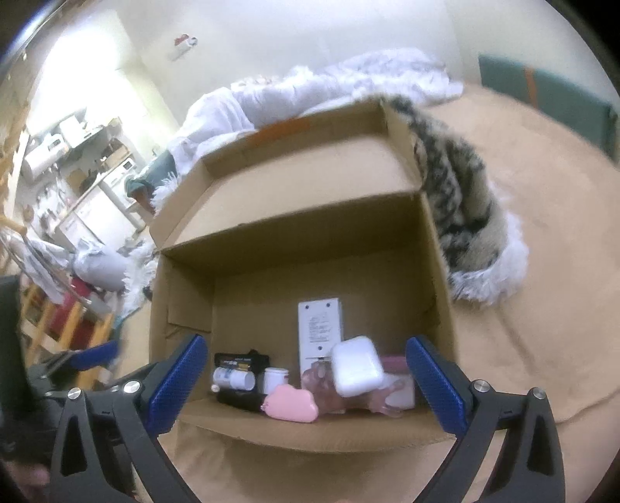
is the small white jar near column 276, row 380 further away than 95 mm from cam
Yes
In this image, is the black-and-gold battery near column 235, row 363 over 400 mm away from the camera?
No
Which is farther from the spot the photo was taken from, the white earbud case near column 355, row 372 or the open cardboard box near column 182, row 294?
The open cardboard box, by depth.
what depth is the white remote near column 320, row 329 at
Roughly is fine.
I'd estimate 236 mm.
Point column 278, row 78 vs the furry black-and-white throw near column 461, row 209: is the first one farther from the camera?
Yes
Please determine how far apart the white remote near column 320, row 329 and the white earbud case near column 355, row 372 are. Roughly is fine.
65 mm
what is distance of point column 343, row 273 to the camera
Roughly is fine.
267 mm, roughly.
